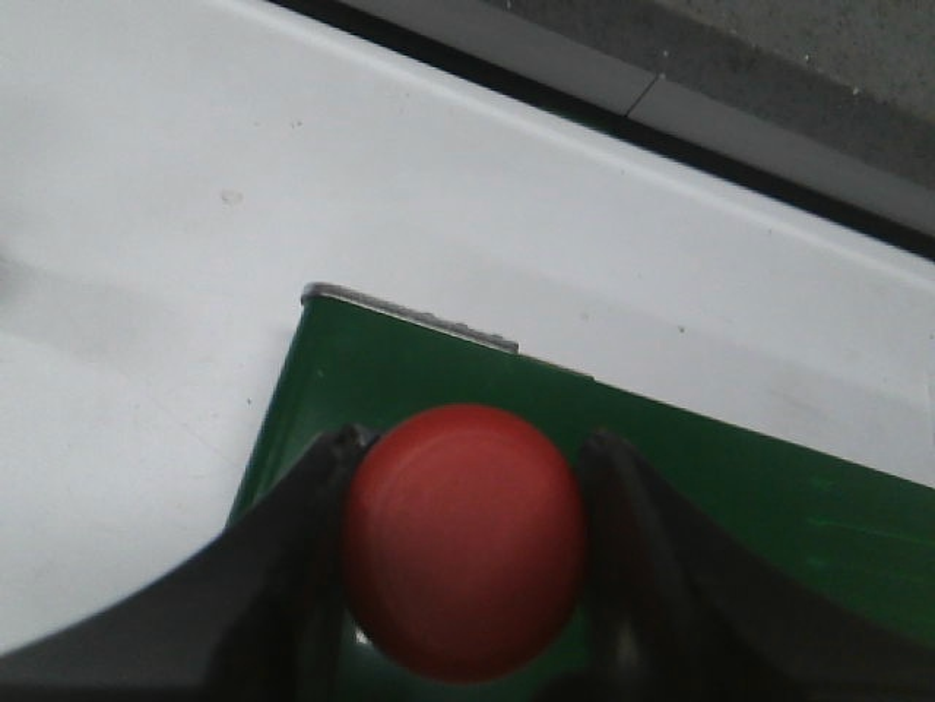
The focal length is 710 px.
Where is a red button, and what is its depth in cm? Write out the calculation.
Pixel: (462, 547)
Opposite edges: (344, 543), (585, 543)
Apparent size = 585 − 344 = 241 px
Physical size ≈ 3.5 cm
Distance = focal length × physical size ÷ apparent size = 710 × 3.5 ÷ 241 = 10.3 cm
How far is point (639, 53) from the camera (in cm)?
34.7
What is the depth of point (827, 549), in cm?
27.6
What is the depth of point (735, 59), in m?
0.336
